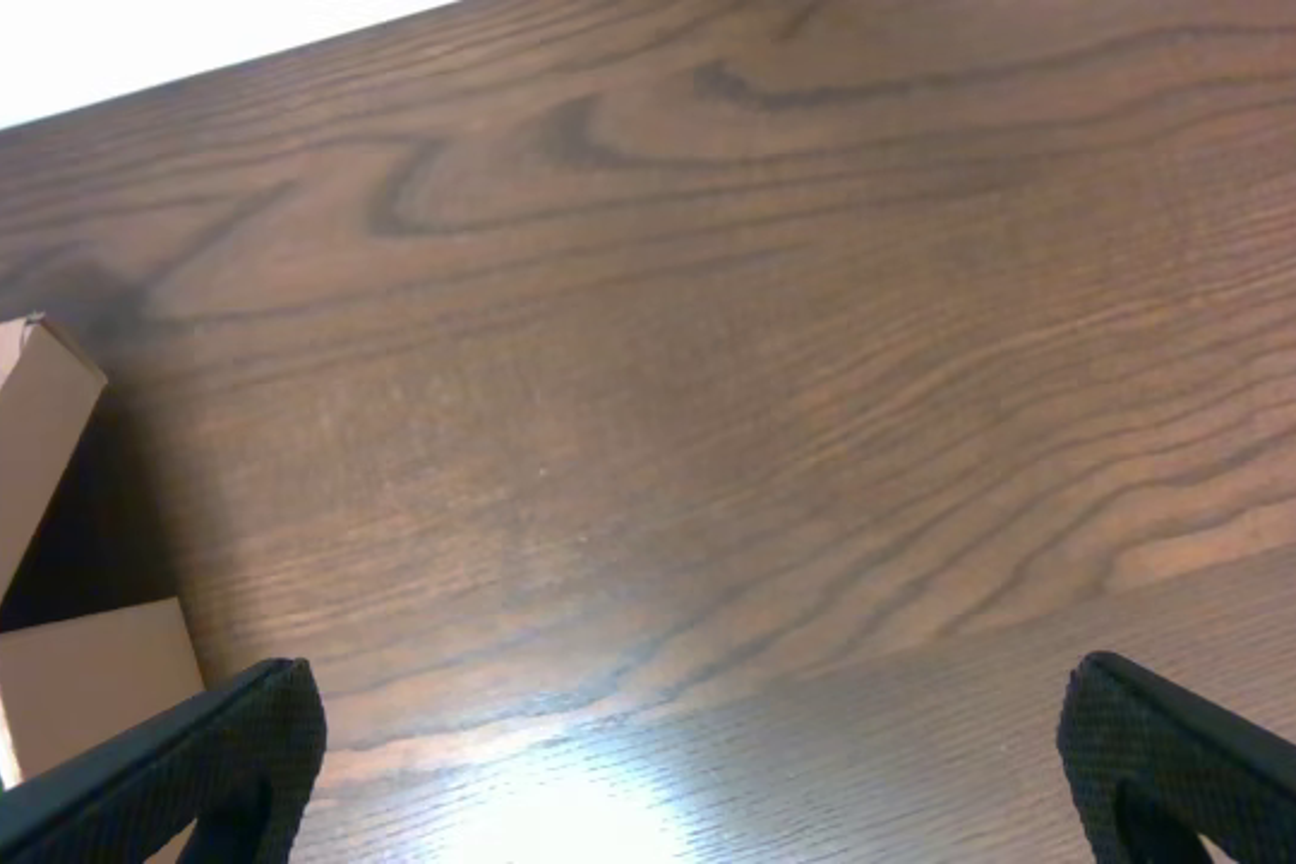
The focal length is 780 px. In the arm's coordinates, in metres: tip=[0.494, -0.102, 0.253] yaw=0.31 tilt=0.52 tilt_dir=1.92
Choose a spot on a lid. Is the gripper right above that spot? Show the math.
Lid: at (13, 382)
Spot straight below the gripper: (701, 560)
Error right in the image: about -0.272 m
Error up in the image: about 0.071 m
Image right, in the arm's axes = (cos(yaw), sin(yaw)) = (cos(0.31), sin(0.31)) = (0.952, 0.305)
Image up, in the arm's axes = (-sin(yaw), cos(yaw)) = (-0.305, 0.952)
Move = error right * image right + error up * image up = -0.272 * (0.952, 0.305) + 0.071 * (-0.305, 0.952) = (-0.281, -0.015) m
Goal = tip + move = (0.494, -0.102) + (-0.281, -0.015) = (0.213, -0.117) m
Length of the move = sqrt((-0.281)^2 + (-0.015)^2) = 0.281 m
Lined up (within 0.02 m)? 0.281 >= 0.02, so no
